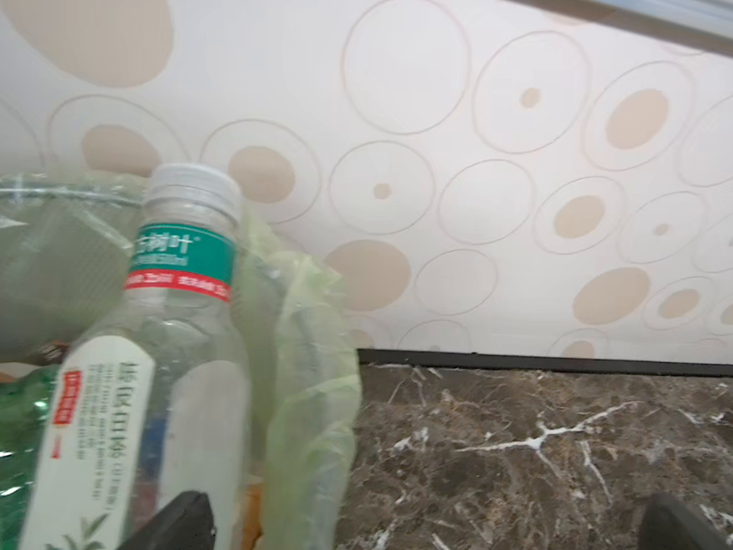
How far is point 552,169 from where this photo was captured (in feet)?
1.352

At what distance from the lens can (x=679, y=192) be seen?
43.3 cm

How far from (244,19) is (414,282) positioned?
301 millimetres

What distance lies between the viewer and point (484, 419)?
507mm

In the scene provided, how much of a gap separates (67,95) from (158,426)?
0.309 metres

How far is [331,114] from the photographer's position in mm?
373

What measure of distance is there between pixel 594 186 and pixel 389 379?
1.024 ft

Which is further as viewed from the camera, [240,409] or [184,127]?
[184,127]

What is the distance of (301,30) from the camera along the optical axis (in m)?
0.328

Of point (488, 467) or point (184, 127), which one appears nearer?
point (184, 127)

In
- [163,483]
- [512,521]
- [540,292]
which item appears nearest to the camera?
[163,483]

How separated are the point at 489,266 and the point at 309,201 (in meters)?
0.222

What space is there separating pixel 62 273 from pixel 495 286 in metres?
0.420

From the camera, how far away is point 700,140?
38.9 centimetres

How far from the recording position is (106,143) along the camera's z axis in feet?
1.281

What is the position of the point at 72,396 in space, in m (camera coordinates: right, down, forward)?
(-0.101, 0.040, 0.168)

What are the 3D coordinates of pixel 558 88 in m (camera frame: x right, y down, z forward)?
(0.169, -0.153, 0.355)

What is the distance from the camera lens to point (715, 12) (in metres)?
0.282

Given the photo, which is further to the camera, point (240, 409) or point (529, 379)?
point (529, 379)

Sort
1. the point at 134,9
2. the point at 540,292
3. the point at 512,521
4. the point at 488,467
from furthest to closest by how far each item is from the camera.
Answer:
the point at 540,292
the point at 488,467
the point at 512,521
the point at 134,9

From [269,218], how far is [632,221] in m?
0.402

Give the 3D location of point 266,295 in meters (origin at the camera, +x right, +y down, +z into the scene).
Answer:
(-0.047, 0.009, 0.220)

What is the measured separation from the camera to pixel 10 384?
0.734 ft
